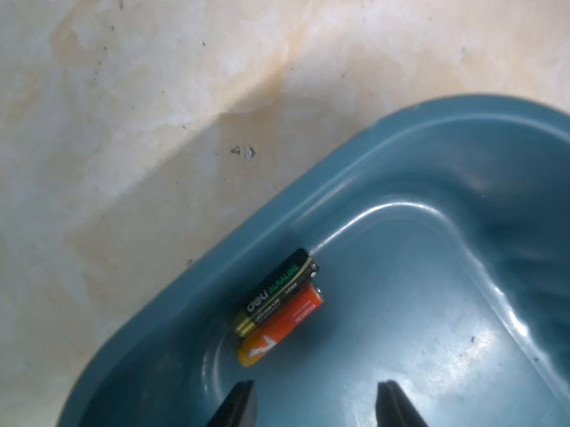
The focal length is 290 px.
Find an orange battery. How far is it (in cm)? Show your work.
Position in the image: (280, 325)
Edge pixels: (239, 360), (319, 290)
Size in the image = sqrt((319 - 239)^2 + (360 - 290)^2) = 106 px
Actual size ≈ 4.3 cm
Distance = focal length * actual size / size in the image = 290 * 4.3 / 106 = 11.8 cm
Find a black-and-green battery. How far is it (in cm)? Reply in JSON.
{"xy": [275, 293], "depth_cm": 11.9}
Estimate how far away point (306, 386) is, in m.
0.129
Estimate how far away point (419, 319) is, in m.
0.129
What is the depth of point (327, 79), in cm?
13.0
